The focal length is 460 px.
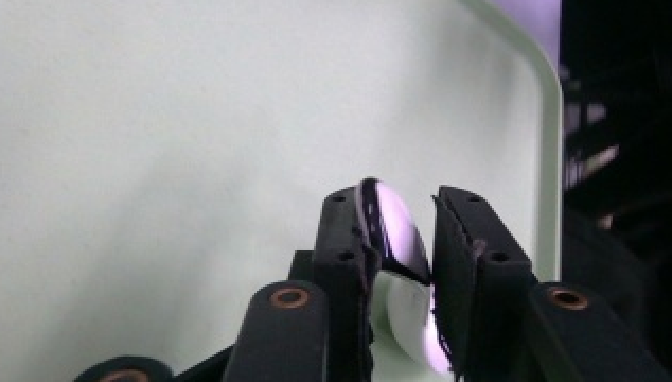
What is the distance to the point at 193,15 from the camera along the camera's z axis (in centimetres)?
18.8

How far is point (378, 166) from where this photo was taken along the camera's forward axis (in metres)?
0.209

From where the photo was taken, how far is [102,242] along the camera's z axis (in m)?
0.141

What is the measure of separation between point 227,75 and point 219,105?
1.5 cm

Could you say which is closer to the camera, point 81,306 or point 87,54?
point 81,306

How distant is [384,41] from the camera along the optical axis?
0.243 meters

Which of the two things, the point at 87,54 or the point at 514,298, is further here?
the point at 87,54

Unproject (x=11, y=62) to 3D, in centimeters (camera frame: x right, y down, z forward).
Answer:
(-10.0, -3.9, 14.8)

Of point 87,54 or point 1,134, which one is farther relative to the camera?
point 87,54

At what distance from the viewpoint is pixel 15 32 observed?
5.97 inches

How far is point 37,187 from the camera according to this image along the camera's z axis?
13.8 centimetres

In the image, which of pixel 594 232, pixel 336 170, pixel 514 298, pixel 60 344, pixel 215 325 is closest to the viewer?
pixel 514 298

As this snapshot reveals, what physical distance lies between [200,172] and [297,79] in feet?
0.213

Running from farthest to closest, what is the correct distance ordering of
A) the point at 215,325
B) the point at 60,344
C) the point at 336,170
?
the point at 336,170, the point at 215,325, the point at 60,344

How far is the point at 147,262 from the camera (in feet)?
0.477

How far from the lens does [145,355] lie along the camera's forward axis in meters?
0.135

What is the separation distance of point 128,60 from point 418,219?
0.435 feet

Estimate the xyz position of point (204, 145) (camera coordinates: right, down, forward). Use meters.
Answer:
(-0.047, -0.016, 0.170)

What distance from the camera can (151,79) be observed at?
169 millimetres

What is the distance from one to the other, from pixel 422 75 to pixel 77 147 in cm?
16.9

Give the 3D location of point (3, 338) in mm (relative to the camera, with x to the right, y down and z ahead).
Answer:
(-86, 38, 121)

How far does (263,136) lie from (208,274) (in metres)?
0.059

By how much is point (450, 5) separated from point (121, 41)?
0.647 ft
